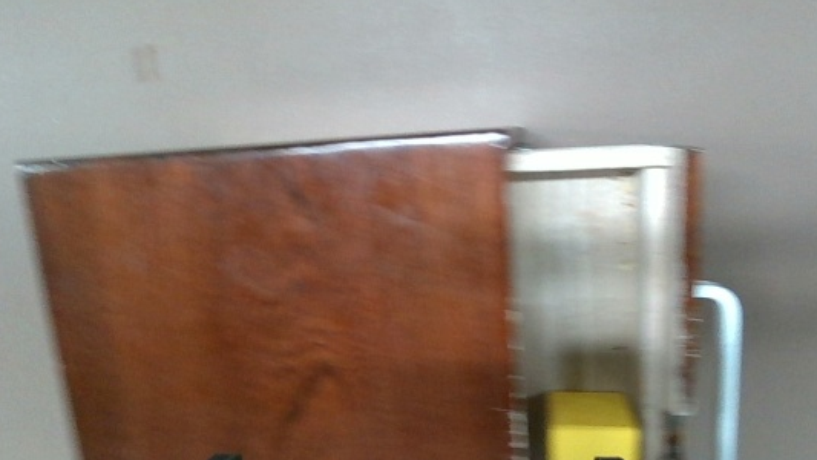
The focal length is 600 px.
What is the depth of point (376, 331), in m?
0.304
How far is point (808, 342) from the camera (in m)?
0.479
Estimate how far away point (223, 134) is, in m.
0.511
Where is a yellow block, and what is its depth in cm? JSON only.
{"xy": [590, 423], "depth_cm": 34.1}
